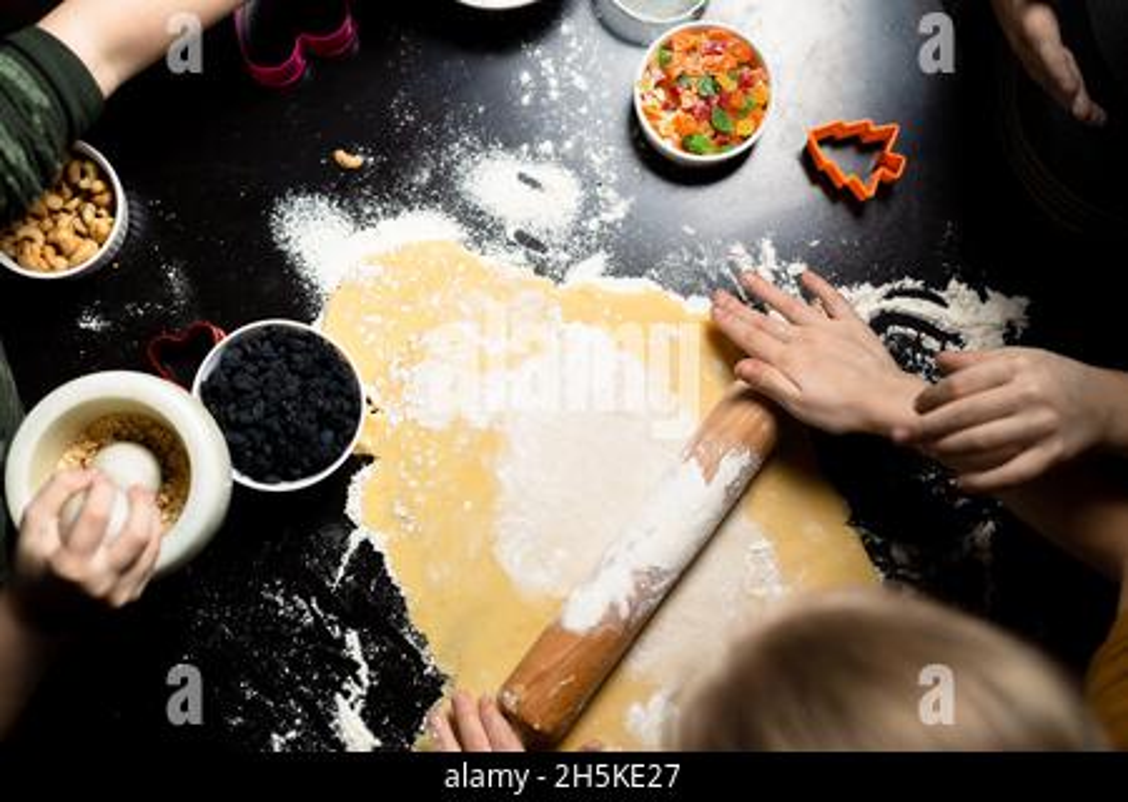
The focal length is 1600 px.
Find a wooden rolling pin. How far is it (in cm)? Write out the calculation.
Position in the image: (637, 570)
Edges: (520, 730), (763, 404)
Apparent size = √((763 − 520)² + (730 − 404)²) = 407 px
Real size ≈ 26.0 cm
Depth = focal length × real size / apparent size = 1600 × 26.0 / 407 = 102.2 cm
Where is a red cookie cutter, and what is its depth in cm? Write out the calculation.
Position in the image: (863, 136)
Edges: (808, 141), (906, 166)
Apparent size = √((906 − 808)² + (166 − 141)²) = 101 px
Real size ≈ 6.9 cm
Depth = focal length × real size / apparent size = 1600 × 6.9 / 101 = 109.3 cm
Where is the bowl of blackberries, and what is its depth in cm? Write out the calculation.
Position in the image: (282, 404)
Edges: (244, 327), (322, 479)
Apparent size = √((322 − 244)² + (479 − 327)²) = 171 px
Real size ≈ 11.0 cm
Depth = focal length × real size / apparent size = 1600 × 11.0 / 171 = 102.9 cm
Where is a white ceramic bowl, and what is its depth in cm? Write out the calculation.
Position in the image: (347, 359)
Edges: (244, 327), (324, 479)
Apparent size = √((324 − 244)² + (479 − 327)²) = 172 px
Real size ≈ 11.1 cm
Depth = focal length × real size / apparent size = 1600 × 11.1 / 172 = 103.3 cm
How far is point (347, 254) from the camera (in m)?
1.092
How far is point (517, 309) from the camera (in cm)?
108.7
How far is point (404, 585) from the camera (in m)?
1.058
